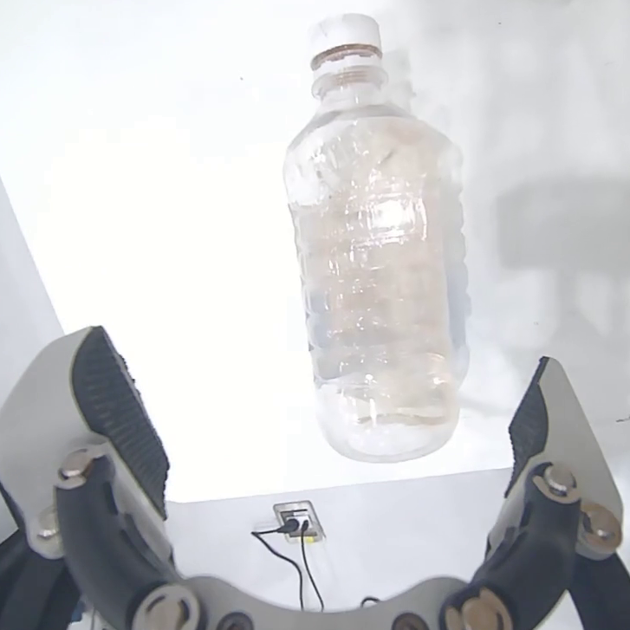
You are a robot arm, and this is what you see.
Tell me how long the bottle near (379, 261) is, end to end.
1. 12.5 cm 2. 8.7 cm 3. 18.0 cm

3. 18.0 cm

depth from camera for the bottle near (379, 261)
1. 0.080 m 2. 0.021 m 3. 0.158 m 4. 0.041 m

3. 0.158 m

